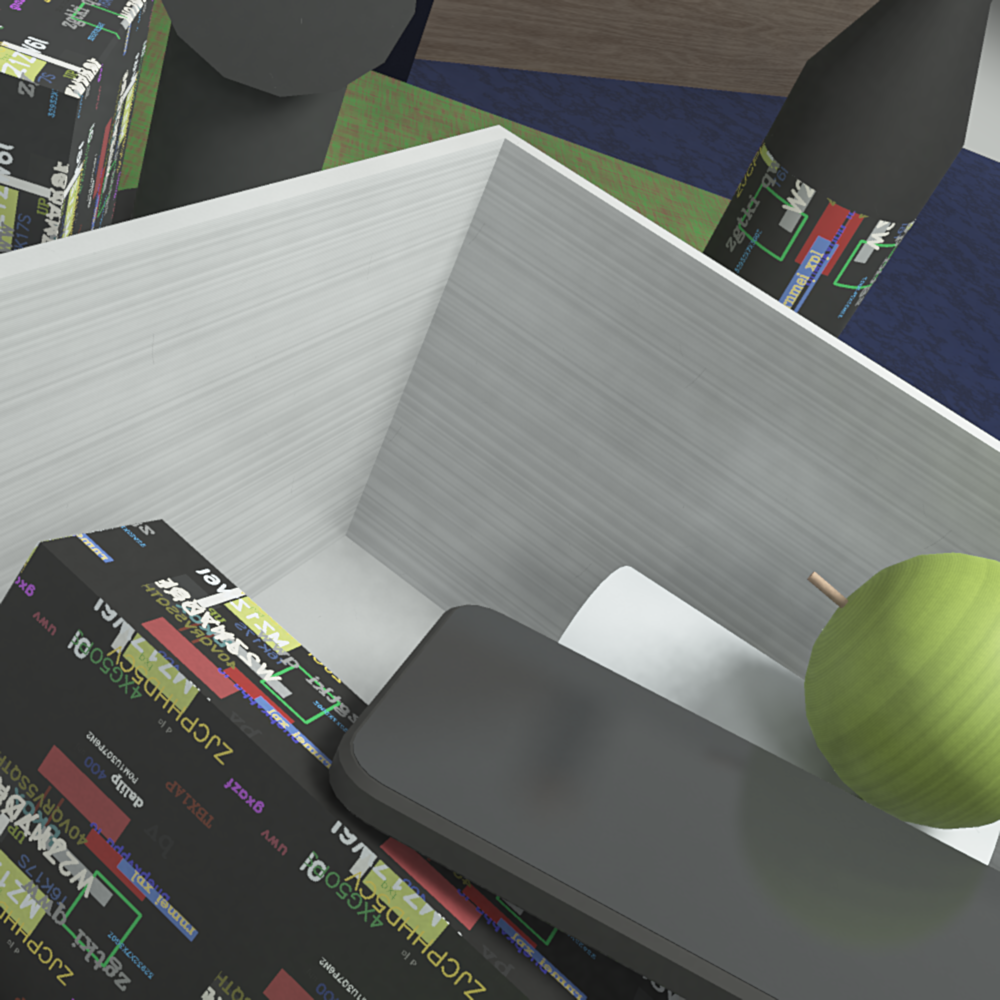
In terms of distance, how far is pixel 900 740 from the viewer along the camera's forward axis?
0.24 metres

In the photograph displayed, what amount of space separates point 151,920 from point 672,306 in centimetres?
22.0

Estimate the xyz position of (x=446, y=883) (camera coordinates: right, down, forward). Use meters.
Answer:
(-0.009, 0.064, 0.193)

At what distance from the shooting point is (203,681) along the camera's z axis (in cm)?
19.8

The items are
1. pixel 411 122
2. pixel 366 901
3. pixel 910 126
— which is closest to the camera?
pixel 366 901

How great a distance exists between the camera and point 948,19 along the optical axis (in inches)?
18.07

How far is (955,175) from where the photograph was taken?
458.7 centimetres

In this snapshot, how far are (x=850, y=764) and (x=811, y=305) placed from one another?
307 millimetres

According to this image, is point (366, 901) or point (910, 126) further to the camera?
point (910, 126)

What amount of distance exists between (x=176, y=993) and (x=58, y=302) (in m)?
0.13

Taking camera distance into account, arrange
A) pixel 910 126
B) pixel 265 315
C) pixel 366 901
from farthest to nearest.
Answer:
1. pixel 910 126
2. pixel 265 315
3. pixel 366 901

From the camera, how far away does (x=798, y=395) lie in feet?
1.09

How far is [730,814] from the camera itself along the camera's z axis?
221mm

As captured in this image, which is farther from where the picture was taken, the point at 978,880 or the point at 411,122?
the point at 411,122

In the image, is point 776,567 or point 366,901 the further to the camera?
point 776,567

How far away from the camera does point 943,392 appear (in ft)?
9.49

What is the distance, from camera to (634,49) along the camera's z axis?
12.483 feet

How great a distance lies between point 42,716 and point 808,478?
0.22 metres

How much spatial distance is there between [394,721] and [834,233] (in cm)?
36.7

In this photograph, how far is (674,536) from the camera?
0.37 metres

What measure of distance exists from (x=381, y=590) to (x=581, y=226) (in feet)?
0.52

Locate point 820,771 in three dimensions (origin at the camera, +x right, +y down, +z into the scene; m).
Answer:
(0.078, 0.066, 0.283)

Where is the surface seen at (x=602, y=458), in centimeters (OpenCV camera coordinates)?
(3.3, -1.3, 37.3)
